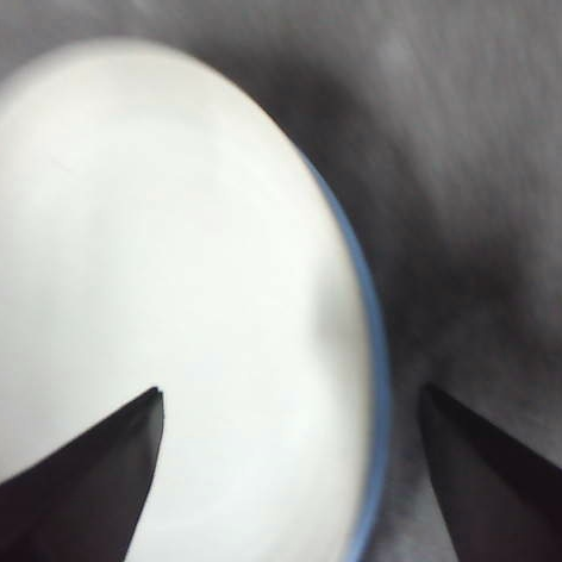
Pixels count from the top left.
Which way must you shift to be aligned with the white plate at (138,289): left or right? left
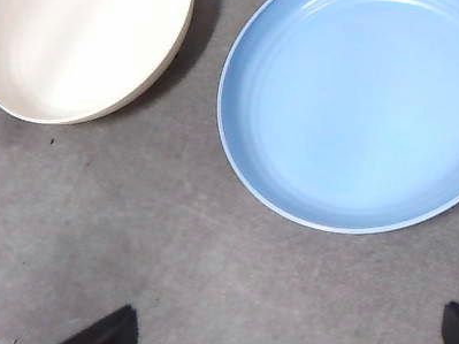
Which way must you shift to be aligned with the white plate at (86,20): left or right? left
